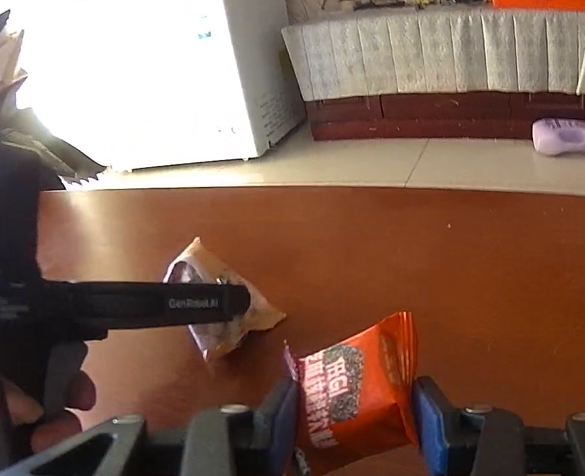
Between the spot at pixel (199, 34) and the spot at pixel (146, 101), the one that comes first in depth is the spot at pixel (199, 34).
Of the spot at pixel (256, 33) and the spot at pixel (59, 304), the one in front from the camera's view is the spot at pixel (59, 304).
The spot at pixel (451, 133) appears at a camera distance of one hundred eighty-two centimetres.
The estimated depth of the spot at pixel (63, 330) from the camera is twenty centimetres.
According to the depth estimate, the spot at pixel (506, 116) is one hundred sixty-eight centimetres from the camera.
